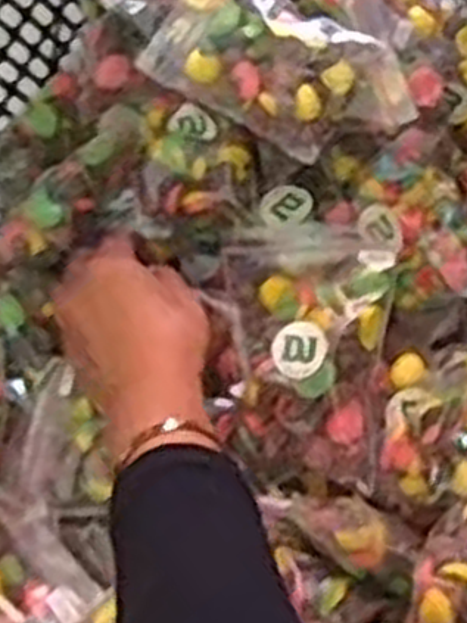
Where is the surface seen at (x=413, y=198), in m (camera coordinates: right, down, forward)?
(0.097, -0.061, 0.605)

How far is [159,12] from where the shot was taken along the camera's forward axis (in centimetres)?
62.3

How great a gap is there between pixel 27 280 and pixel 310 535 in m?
0.21

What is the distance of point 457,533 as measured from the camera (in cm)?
56.4

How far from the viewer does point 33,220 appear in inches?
25.84

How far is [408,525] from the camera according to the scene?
0.60m

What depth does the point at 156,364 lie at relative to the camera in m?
0.56

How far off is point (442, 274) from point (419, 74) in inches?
4.28

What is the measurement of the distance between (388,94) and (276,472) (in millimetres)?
214

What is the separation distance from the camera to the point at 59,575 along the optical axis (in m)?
0.60

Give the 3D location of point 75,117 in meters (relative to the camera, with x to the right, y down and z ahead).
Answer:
(-0.094, -0.117, 0.677)

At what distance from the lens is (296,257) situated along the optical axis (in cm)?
63.4

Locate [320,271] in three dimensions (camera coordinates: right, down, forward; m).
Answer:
(0.049, -0.022, 0.634)

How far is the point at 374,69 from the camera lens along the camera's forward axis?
59.0 cm

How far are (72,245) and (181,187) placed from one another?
0.07m

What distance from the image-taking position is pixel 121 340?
22.44 inches

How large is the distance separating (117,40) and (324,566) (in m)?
0.30

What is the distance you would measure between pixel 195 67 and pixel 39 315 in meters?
0.17
